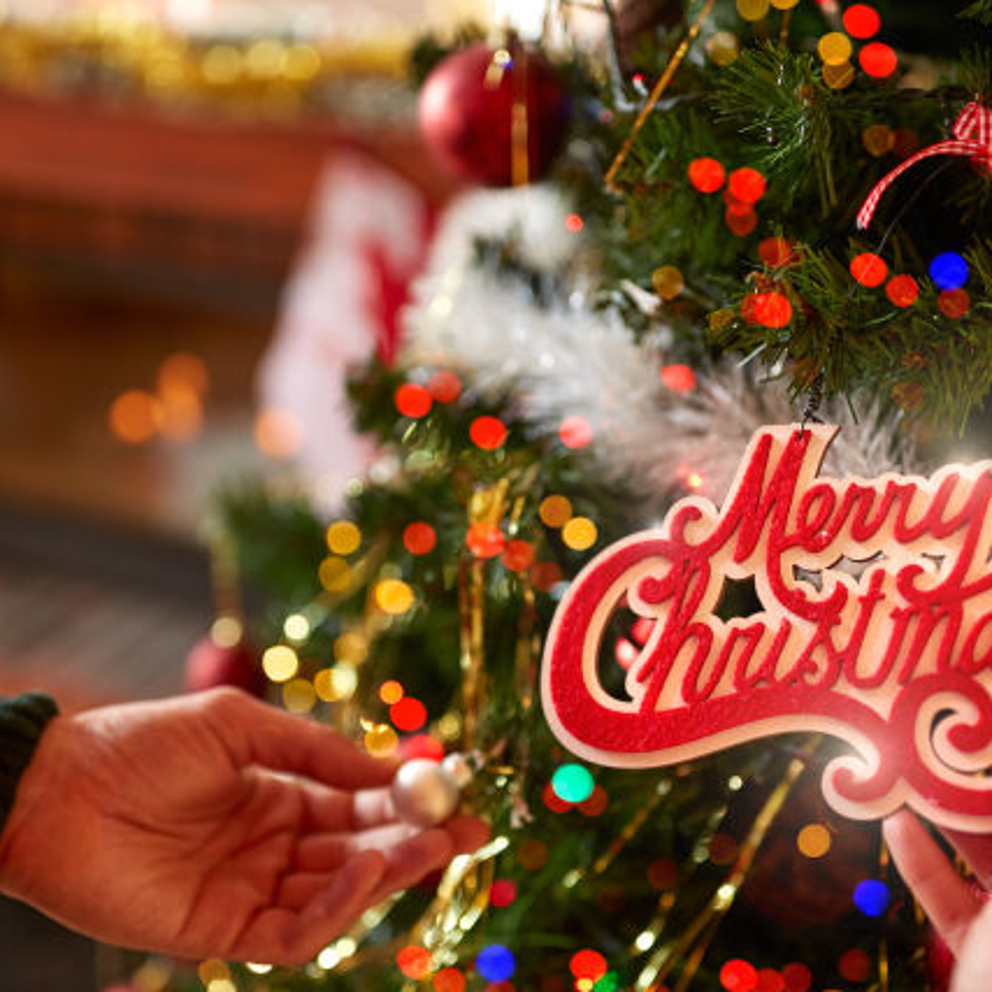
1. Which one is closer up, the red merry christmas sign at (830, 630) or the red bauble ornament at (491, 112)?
red merry christmas sign
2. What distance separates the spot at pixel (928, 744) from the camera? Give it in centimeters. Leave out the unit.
76.1
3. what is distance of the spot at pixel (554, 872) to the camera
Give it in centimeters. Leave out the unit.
93.3
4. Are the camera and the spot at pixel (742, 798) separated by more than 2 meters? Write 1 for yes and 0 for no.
0
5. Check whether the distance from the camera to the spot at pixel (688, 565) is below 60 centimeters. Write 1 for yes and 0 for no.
0
